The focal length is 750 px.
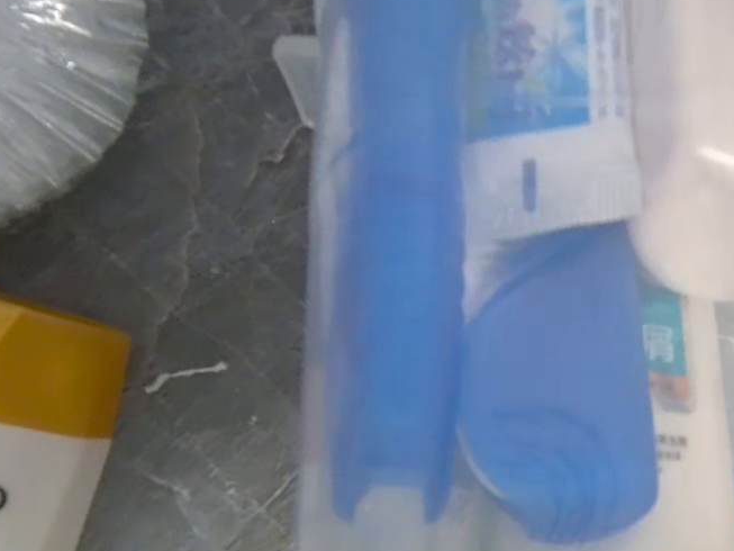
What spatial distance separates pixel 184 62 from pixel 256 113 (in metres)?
0.015

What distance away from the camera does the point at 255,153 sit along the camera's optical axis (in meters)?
0.174

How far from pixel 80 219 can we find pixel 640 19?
118mm

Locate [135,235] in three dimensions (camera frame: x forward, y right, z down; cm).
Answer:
(17.3, -4.2, -0.5)

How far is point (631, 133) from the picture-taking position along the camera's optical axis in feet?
0.284

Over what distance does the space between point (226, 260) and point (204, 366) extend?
0.068 feet

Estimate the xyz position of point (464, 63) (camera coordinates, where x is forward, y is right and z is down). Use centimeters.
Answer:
(9.6, 1.2, -2.3)

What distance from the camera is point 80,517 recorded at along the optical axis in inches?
6.11

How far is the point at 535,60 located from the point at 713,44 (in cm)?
2.2

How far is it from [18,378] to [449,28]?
3.69 inches

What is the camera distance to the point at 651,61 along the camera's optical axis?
0.090m

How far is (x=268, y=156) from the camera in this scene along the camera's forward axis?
6.87 inches

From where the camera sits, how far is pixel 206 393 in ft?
0.565

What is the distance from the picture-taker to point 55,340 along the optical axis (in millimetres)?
150

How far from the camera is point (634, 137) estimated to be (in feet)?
0.283

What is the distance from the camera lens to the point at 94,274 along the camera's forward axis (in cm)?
17.2

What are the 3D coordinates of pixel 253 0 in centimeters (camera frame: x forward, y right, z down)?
(17.6, -1.9, -4.9)
